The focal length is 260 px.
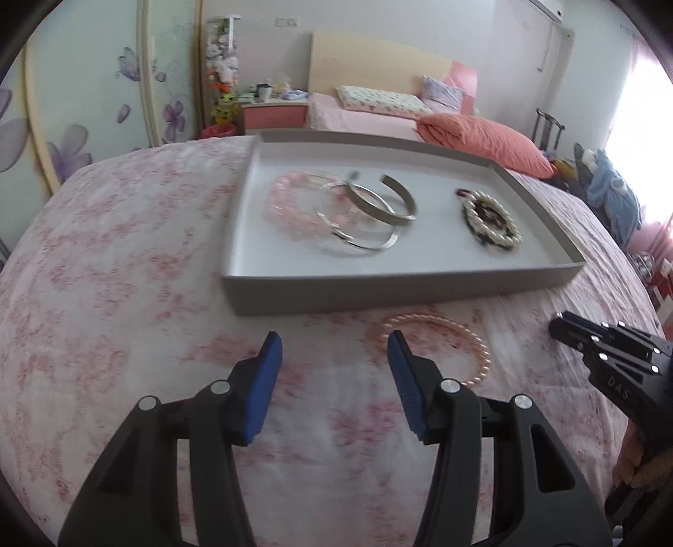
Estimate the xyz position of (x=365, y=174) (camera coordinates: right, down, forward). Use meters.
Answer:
(0.031, -0.105, 0.256)

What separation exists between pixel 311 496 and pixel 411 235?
0.191 meters

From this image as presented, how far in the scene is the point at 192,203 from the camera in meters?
0.203

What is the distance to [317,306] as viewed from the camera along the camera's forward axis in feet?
0.458

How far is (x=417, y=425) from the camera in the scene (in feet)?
0.223

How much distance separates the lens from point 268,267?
0.164 meters

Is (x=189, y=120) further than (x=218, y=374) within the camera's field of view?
Yes

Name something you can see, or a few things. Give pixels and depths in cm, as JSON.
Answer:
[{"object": "tray", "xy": [404, 290], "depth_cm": 14.1}]

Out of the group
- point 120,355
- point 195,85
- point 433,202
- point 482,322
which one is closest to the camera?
point 120,355

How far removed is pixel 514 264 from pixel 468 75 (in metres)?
2.456

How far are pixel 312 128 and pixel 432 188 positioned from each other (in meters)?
1.297

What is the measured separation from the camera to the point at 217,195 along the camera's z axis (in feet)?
0.696

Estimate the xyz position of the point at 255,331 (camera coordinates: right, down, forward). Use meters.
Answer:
(-0.044, 0.031, 0.135)

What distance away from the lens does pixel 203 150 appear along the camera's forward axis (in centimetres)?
28.0

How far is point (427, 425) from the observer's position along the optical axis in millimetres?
63

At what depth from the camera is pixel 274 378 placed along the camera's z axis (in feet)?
0.323

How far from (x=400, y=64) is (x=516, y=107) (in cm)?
145.9

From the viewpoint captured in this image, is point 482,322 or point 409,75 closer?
point 482,322
